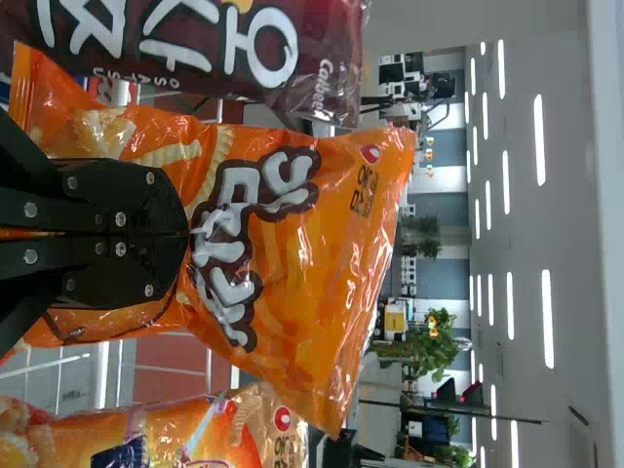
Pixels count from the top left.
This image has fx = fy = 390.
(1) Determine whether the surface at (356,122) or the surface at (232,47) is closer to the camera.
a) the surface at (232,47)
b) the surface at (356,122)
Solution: a
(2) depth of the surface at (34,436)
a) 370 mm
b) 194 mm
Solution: b
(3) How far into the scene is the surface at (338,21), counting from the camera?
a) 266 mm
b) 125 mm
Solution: a
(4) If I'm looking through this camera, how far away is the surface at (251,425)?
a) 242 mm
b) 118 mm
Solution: a
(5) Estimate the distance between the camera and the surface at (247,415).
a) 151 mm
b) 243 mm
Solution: b
